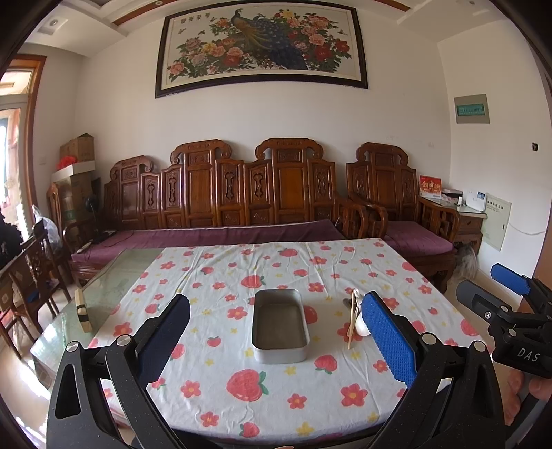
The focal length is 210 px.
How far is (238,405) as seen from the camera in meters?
0.295

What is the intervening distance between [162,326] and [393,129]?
200.4cm

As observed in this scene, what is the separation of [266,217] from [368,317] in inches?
58.84

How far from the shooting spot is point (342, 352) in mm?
410

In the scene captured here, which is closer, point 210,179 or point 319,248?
point 319,248

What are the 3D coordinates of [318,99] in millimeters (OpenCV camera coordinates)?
(341, -1070, 1403)

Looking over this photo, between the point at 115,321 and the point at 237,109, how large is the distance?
5.168 feet

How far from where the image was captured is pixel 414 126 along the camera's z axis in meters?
1.448

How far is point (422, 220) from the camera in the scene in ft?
4.894

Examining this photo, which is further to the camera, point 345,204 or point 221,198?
point 221,198

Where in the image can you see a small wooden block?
(82,312)

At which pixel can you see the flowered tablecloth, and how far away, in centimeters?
(241, 276), 72.5 centimeters

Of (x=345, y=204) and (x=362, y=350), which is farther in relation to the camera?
(x=345, y=204)

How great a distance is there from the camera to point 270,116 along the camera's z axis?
1457 mm

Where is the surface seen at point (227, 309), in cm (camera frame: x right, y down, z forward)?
(-13.6, 20.8, 56.2)

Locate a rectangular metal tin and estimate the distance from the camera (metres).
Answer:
(280,326), 0.498 metres

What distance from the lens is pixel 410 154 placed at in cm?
153.4

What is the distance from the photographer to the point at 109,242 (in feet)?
4.175

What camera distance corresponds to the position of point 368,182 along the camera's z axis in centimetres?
155.6

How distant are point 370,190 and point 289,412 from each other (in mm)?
1623
